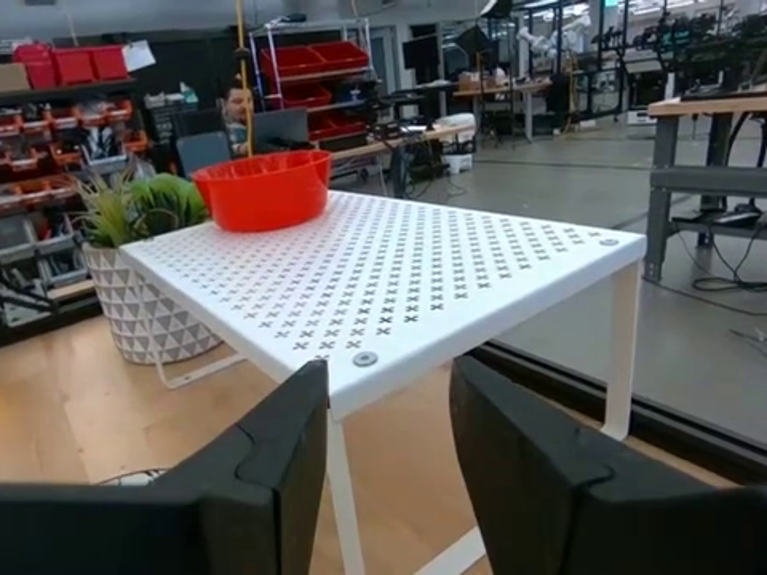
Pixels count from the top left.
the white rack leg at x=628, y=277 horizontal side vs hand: right
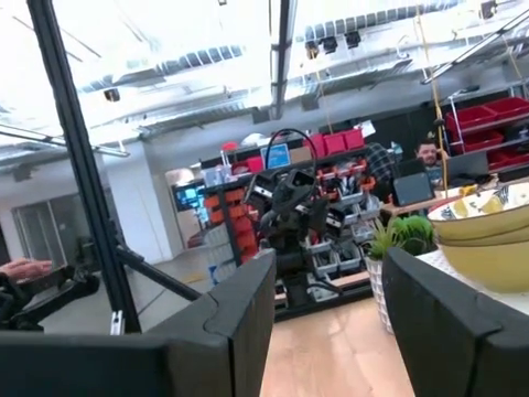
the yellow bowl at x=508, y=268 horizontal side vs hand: right
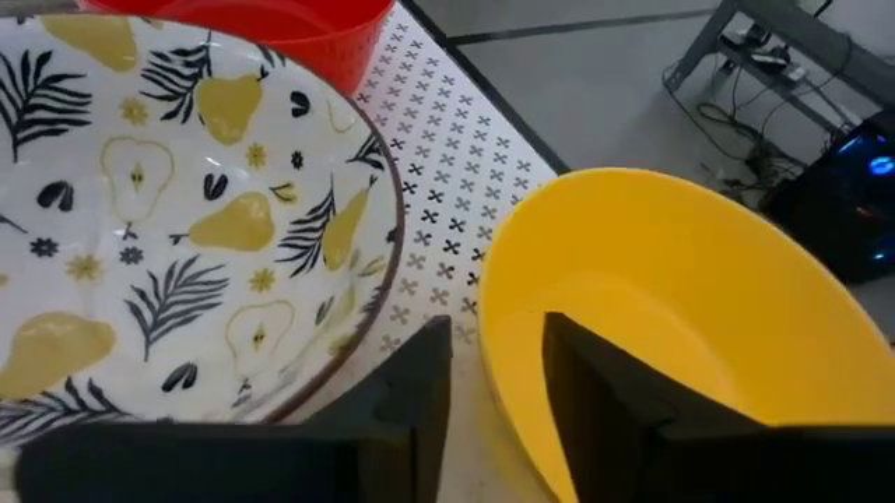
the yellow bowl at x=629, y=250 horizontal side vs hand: right
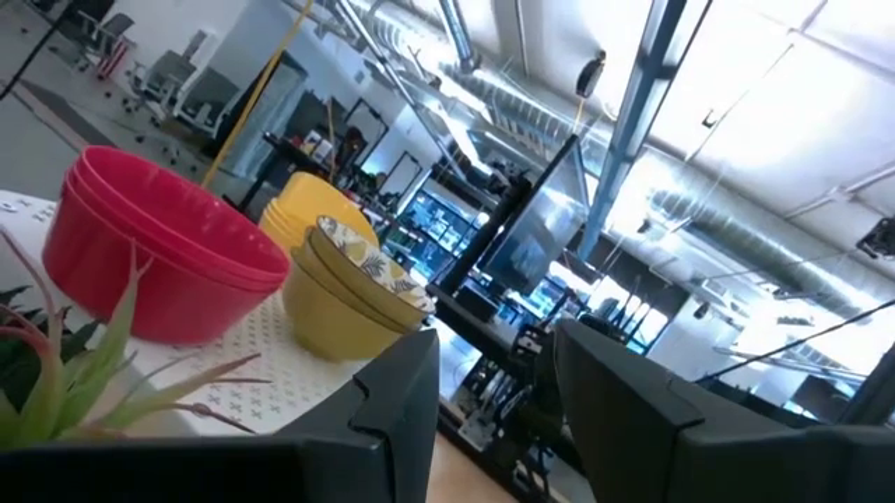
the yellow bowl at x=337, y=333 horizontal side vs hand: left
